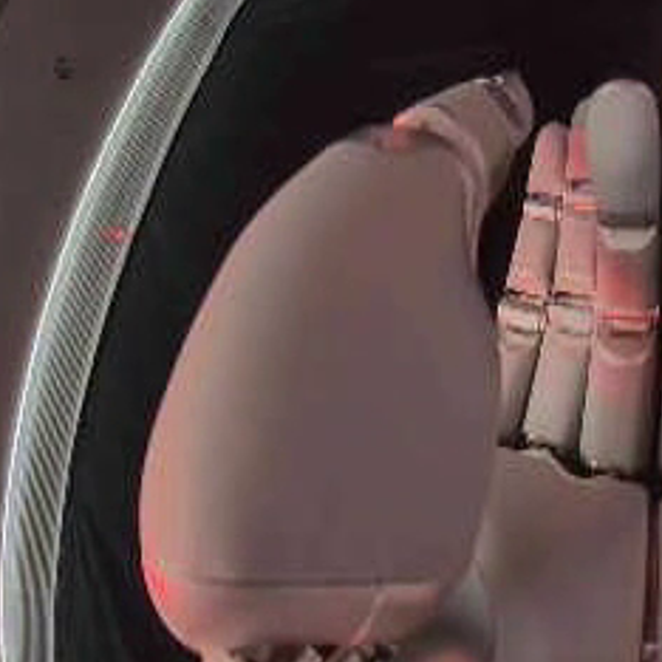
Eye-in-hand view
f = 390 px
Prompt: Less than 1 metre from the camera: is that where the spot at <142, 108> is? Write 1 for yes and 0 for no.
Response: 0

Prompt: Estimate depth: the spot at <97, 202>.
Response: From the viewpoint of this photo, the spot at <97, 202> is 1.55 metres away.

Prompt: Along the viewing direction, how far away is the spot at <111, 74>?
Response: The z-distance from the camera to the spot at <111, 74> is 1.50 metres.

